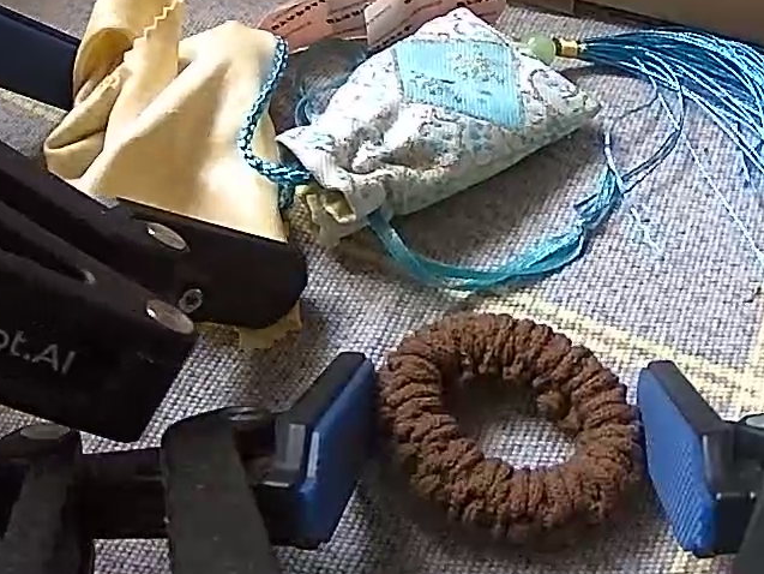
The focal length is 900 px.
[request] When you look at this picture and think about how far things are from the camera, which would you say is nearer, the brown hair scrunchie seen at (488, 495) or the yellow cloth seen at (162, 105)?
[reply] brown hair scrunchie
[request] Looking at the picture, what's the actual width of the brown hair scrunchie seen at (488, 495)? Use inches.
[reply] 1.8
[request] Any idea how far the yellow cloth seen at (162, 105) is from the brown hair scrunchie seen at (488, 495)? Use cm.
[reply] 10.4
